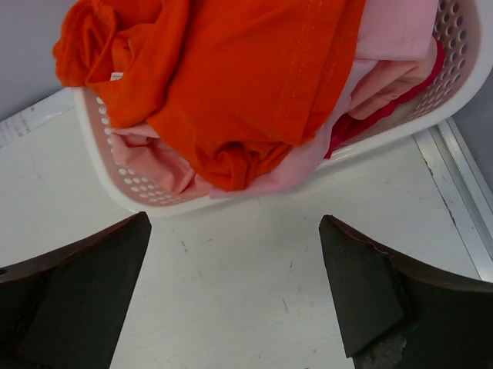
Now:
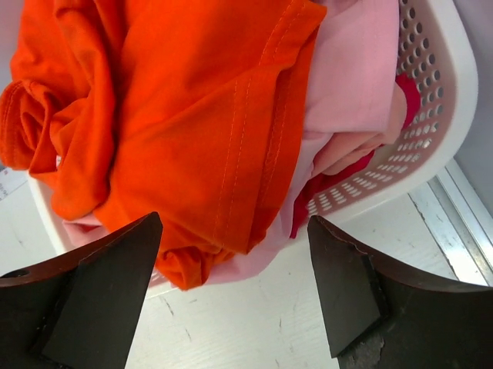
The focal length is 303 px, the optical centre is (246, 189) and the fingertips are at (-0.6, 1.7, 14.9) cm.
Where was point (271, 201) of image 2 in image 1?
[323, 107]
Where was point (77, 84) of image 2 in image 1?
[142, 11]
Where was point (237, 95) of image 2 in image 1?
[311, 6]
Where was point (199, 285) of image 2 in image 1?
[241, 190]
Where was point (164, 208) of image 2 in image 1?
[226, 105]
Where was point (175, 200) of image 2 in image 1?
[238, 97]
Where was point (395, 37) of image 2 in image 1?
out of view
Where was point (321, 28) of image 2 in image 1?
out of view
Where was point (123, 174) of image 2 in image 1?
[186, 79]
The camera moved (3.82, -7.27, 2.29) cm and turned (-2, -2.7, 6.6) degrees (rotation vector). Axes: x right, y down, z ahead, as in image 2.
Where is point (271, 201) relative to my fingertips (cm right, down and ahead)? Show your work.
In image 1: (323, 107)
Lens distortion: small
Without the rotation = (323, 107) rotated by (2, 2.7, -6.6) degrees = (328, 85)
Disparity in y = 85 - 201 = -116 px
Pixels from centre = 85 - 189 = -104 px
Depth = (focal length * move down - pixels from centre * move ahead) / disparity = (303 * (-7.27) - (-104) * 2.29) / (-116) = (-2202.81 - (-238.16)) / (-116) = -1964.65 / (-116) = 16.9 cm
Right of the camera = (x - centre x) * depth / focal length = (271 - 246) * 16.9 / 303 = 1.4 cm
Down from the camera = (y - centre y) * depth / focal length = (201 - 189) * 16.9 / 303 = 0.7 cm
From the fingertips = (right, down, depth) - fingertips = (1.4, 0.7, 16.9) - (-0.6, 1.7, 14.9) = (2.0, -1.0, 2.0) cm
Between the fingers? no
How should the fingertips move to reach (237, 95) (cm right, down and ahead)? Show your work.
In image 1: (311, 6)
Lens distortion: small
Without the rotation = (311, 6) rotated by (2, 2.7, -6.6) degrees = (305, -18)
Disparity in y = -18 - 95 = -113 px
Pixels from centre = -18 - 189 = -207 px
Depth = (focal length * move down - pixels from centre * move ahead) / disparity = (303 * (-7.27) - (-207) * 2.29) / (-113) = (-2202.81 - (-474.03)) / (-113) = -1728.78 / (-113) = 15.3 cm
Right of the camera = (x - centre x) * depth / focal length = (237 - 246) * 15.3 / 303 = -0.5 cm
Down from the camera = (y - centre y) * depth / focal length = (95 - 189) * 15.3 / 303 = -4.7 cm
From the fingertips = (right, down, depth) - fingertips = (-0.5, -4.7, 15.3) - (-0.6, 1.7, 14.9) = (0.1, -6.4, 0.4) cm
Between the fingers? no
